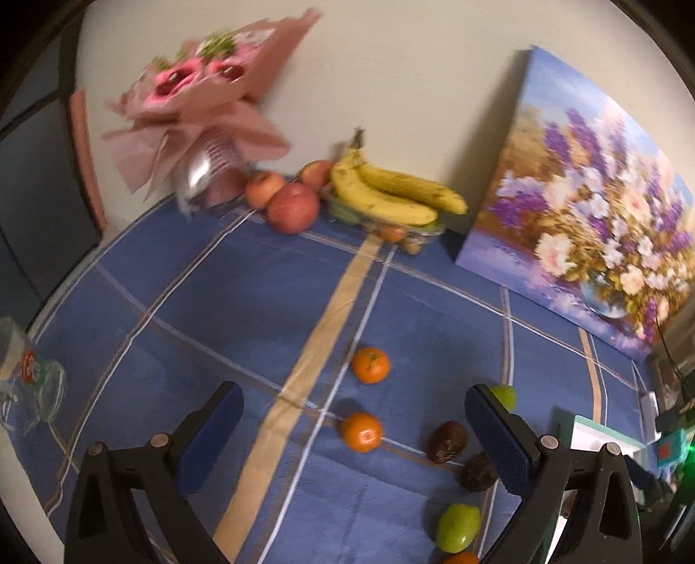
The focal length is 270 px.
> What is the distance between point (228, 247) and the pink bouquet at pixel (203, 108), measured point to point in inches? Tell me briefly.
It's about 8 inches.
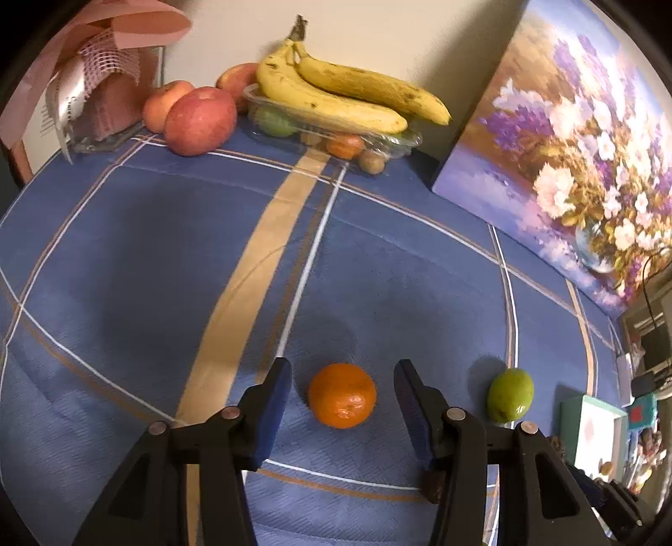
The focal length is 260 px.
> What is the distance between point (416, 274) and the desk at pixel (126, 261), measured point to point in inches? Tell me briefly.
It's about 9 inches.
